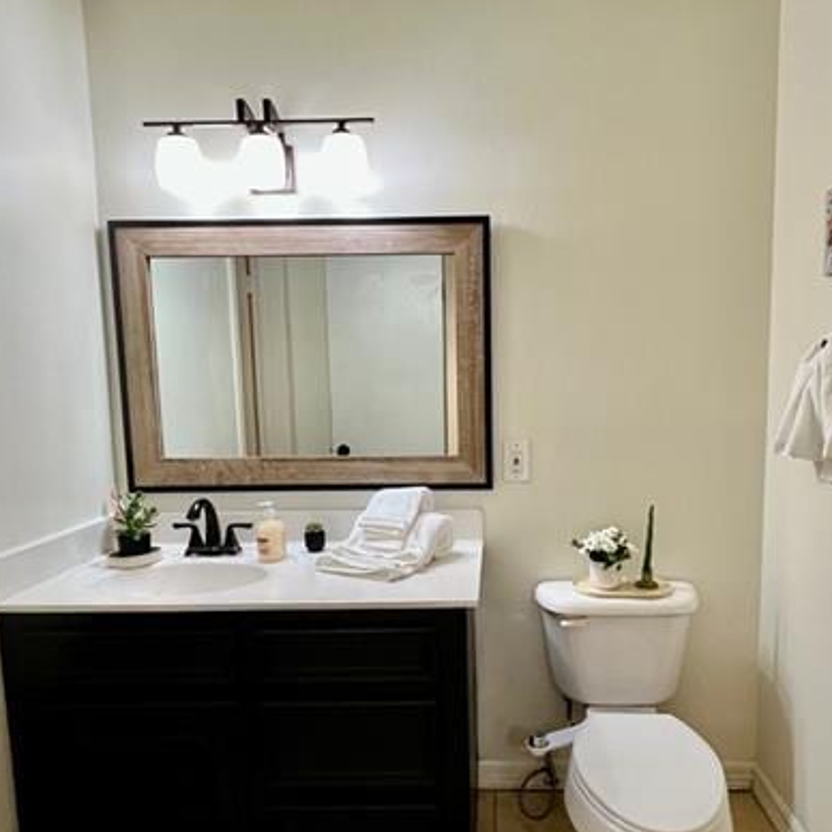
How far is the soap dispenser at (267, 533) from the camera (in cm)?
209.8
